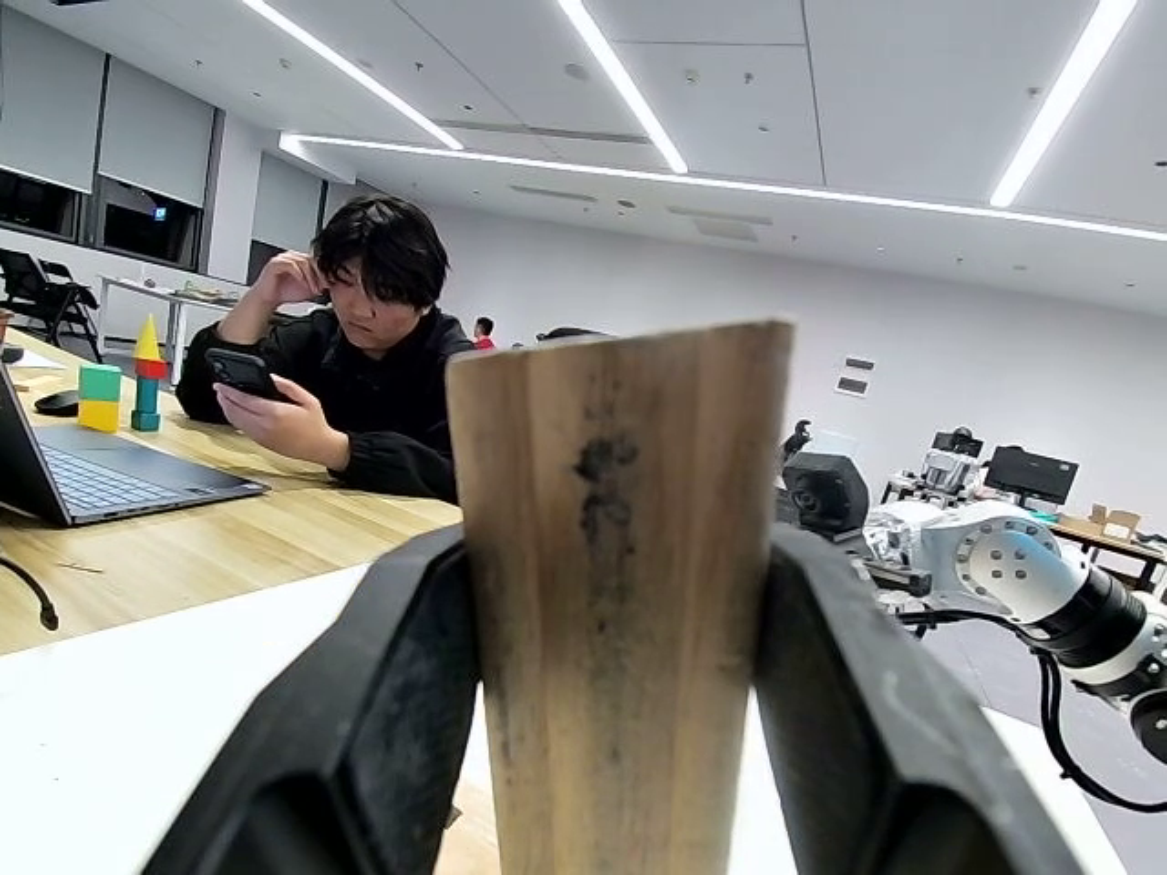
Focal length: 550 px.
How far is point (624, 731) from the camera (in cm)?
8.3
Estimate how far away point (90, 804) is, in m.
0.262
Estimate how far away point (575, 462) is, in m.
0.070
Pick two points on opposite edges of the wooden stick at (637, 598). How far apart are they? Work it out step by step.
Real size ≈ 4.0 cm
Endpoints: (476, 598), (759, 598)
Size in pixels = 759 − 476 = 283 px
